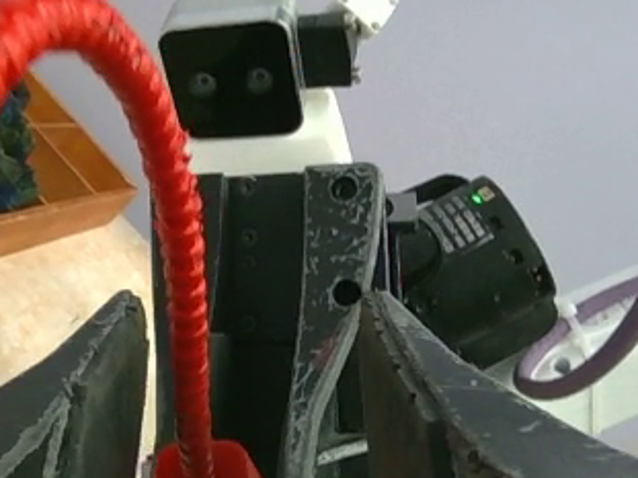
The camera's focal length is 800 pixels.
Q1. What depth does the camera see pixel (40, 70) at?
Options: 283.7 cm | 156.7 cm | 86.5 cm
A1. 86.5 cm

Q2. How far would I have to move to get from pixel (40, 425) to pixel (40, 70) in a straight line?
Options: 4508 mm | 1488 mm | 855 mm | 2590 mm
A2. 855 mm

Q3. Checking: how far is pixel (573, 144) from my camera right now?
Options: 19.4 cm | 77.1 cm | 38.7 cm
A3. 77.1 cm

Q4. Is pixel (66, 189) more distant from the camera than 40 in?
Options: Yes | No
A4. No

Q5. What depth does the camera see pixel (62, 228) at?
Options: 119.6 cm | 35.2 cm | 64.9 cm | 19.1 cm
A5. 64.9 cm

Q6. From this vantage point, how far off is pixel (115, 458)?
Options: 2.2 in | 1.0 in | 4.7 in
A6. 4.7 in

